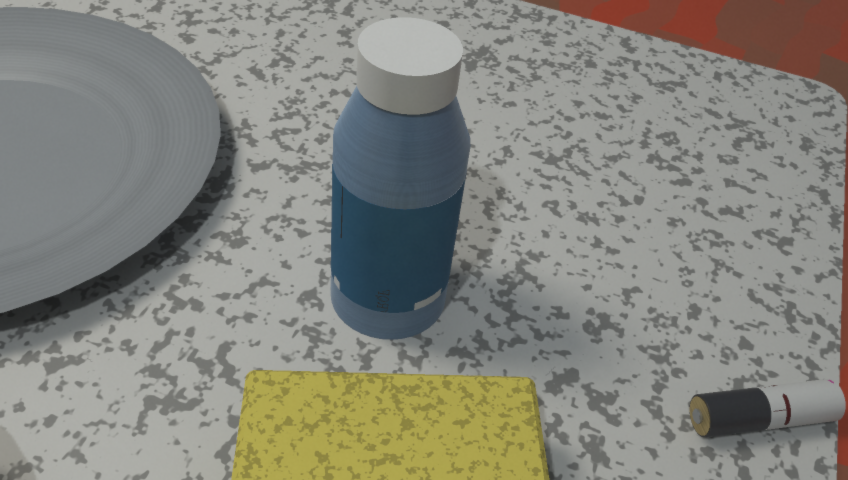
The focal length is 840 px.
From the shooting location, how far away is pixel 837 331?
1.057 ft

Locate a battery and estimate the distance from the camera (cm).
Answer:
(766, 407), 27.8 cm

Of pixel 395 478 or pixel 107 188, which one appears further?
pixel 107 188

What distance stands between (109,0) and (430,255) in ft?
0.882

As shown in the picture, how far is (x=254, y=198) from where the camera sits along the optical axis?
1.133 ft

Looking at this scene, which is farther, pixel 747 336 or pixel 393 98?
pixel 747 336

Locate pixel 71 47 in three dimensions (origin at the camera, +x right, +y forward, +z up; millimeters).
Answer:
(-162, 388, 89)

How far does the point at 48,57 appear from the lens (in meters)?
0.385

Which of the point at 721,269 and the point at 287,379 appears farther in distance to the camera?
the point at 721,269

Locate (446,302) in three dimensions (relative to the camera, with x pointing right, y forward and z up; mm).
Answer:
(8, 315, -23)

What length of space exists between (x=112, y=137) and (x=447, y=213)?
17.1cm

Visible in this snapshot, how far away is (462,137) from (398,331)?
7.9 centimetres

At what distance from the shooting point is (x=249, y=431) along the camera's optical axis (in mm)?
234

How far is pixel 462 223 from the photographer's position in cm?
34.6

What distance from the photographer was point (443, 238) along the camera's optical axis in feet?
0.897

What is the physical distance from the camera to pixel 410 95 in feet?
0.765

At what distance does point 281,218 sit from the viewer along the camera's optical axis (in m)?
0.338

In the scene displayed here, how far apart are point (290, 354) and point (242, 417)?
0.179 ft
